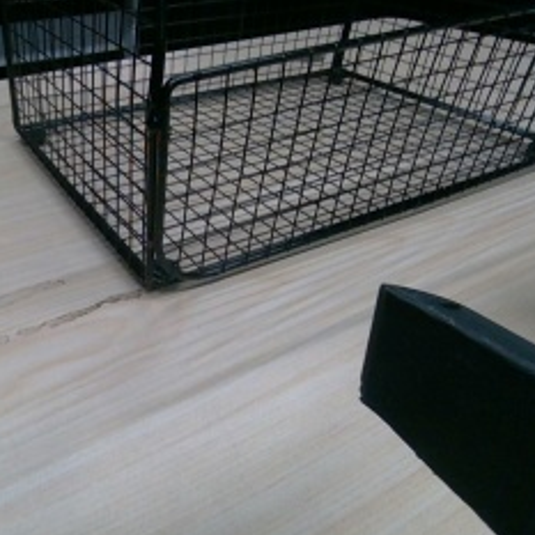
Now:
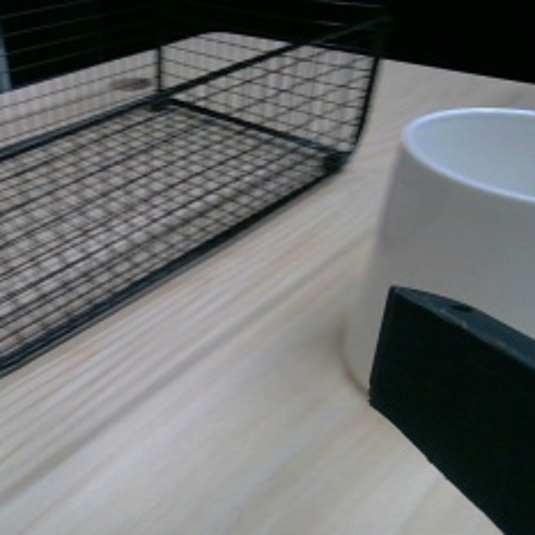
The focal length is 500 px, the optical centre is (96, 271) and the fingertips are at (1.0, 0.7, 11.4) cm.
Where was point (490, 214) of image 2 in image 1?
out of view
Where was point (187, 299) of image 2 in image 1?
[380, 251]
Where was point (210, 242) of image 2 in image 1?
[404, 203]
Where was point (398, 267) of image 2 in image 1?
out of view
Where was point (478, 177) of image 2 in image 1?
out of view
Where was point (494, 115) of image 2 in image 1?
out of view
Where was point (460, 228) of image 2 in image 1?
out of view
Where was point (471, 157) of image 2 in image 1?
out of view
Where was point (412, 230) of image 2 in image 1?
out of view
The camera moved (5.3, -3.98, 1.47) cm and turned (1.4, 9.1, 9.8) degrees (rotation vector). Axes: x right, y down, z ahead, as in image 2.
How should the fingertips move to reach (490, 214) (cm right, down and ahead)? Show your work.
Same point in image 1: out of view, so can't triangulate
Depth by eye ≈ 13.6 cm
Right of the camera = (x - centre x) · depth / focal length = (490 - 96) · 13.6 / 500 = 10.7 cm
Down from the camera = (y - centre y) · depth / focal length = (214 - 271) · 13.6 / 500 = -1.6 cm
Offset = (right, down, depth) - fingertips = (10.7, -1.6, 13.6) - (1.0, 0.7, 11.4) = (9.7, -2.3, 2.2) cm
Would the fingertips close on that exact spot? no
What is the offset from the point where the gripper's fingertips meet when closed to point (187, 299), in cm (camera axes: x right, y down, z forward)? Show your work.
Same point in image 1: (380, 251)
Lens distortion: small
With the camera's turn undone = (380, 251) rotated by (-1.4, -9.1, -9.8) degrees = (277, 226)
Disparity in x = 277 - 187 = 90 px
Pixels from centre = 277 - 96 = 181 px
Depth = (focal length · move right - pixels from centre · move ahead) / disparity = (500 · 5.3 - 181 · 1.47) / 90 = (2650 - 266.07) / 90 = 2383.93 / 90 = 26.5 cm
Right of the camera = (x - centre x) · depth / focal length = (187 - 96) · 26.5 / 500 = 4.8 cm
Down from the camera = (y - centre y) · depth / focal length = (299 - 271) · 26.5 / 500 = 1.5 cm
Offset = (right, down, depth) - fingertips = (4.8, 1.5, 26.5) - (1.0, 0.7, 11.4) = (3.8, 0.8, 15.1) cm
Would the fingertips close on that exact spot? no
